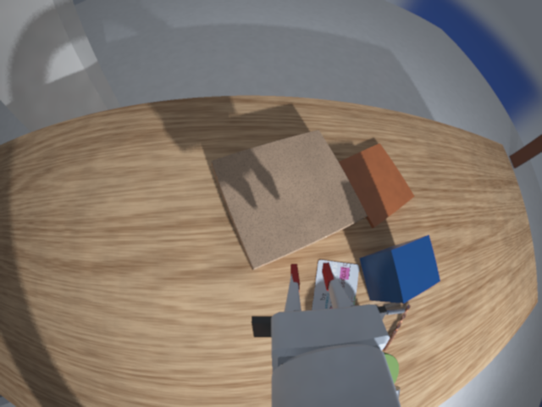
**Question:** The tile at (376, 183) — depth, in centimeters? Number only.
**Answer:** 28.5

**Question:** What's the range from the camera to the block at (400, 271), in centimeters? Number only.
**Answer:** 18.6

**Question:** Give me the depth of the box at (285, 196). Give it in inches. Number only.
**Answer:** 9.3

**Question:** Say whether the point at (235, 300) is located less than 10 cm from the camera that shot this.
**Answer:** no

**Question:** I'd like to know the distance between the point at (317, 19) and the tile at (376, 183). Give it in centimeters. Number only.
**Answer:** 224.6

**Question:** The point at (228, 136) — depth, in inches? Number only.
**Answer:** 11.2

